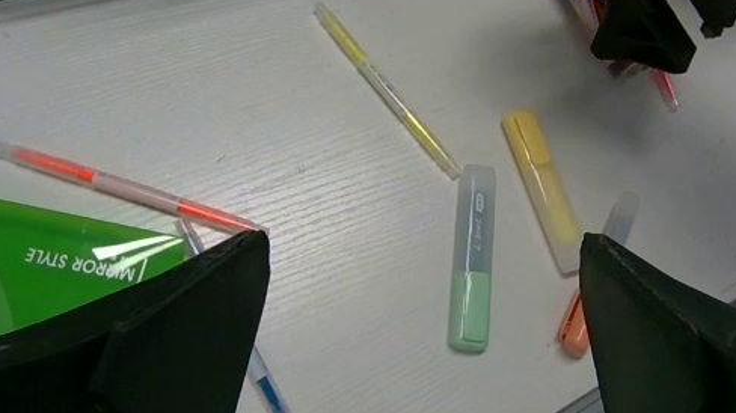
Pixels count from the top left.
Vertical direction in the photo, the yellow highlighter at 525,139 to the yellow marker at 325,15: up.
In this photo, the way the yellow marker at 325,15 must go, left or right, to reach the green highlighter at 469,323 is right.
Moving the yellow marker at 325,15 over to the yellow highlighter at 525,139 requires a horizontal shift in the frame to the right.
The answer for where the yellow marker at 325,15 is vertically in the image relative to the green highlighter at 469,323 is up.
